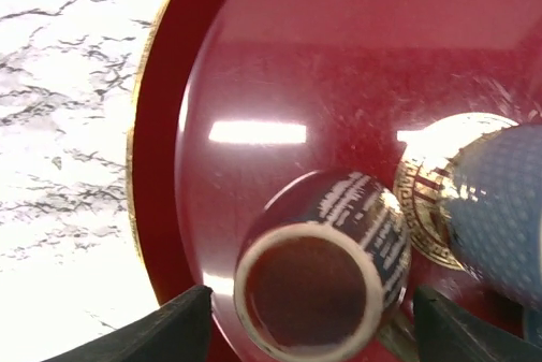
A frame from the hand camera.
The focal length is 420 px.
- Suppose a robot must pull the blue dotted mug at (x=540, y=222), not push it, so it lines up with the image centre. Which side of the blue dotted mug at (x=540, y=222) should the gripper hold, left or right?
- left
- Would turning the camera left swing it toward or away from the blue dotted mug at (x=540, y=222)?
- away from
